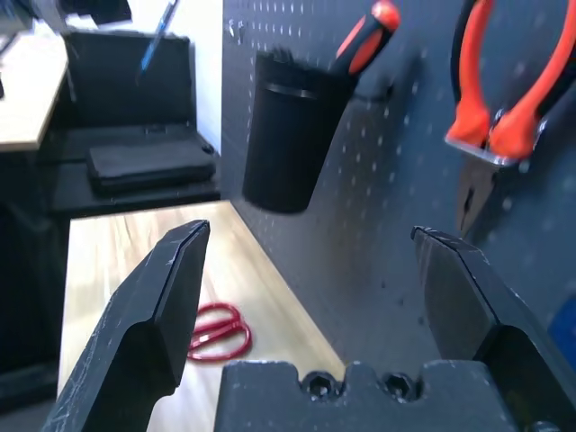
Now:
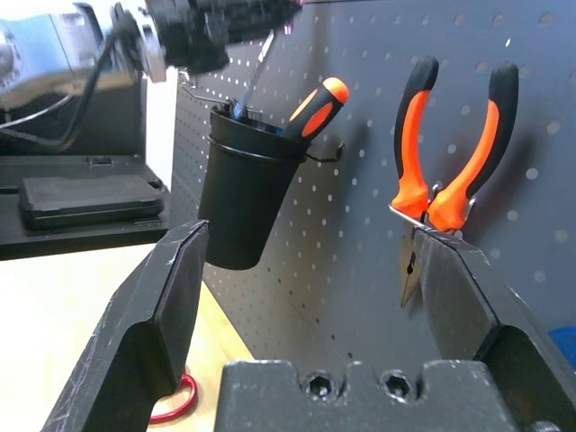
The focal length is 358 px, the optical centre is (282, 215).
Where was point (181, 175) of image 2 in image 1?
[231, 136]
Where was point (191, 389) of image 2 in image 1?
[245, 334]
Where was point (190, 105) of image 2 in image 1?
[236, 62]
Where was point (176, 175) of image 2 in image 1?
[227, 136]
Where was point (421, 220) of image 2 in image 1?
[481, 150]
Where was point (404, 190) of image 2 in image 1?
[461, 118]
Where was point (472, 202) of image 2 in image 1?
[542, 124]
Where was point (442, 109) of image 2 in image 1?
[509, 23]
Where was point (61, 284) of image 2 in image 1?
[126, 240]
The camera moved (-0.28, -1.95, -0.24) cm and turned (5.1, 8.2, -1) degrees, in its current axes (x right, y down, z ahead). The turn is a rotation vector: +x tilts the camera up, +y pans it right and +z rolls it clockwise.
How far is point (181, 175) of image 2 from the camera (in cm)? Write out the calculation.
Match in image 1: (231, 136)
Lens distortion: small
Without the rotation = (231, 136) rotated by (-5.1, -8.2, 1) degrees = (180, 166)
Shift in y = 166 - 175 = -9 px, too small to triangulate
Depth ~ 67.5 cm
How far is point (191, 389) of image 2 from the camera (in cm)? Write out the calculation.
Match in image 1: (245, 334)
Lens distortion: small
Without the rotation = (245, 334) rotated by (-5.1, -8.2, 1) degrees = (187, 373)
Shift in y = 373 - 389 = -16 px
Pixels from centre = 373 - 215 = 158 px
Depth = (focal length * move down - pixels from centre * move ahead) / shift = (358 * (-1.95) - 158 * (-0.24)) / (-16) = (-698.1 - (-37.92)) / (-16) = -660.18 / (-16) = 41.3 cm
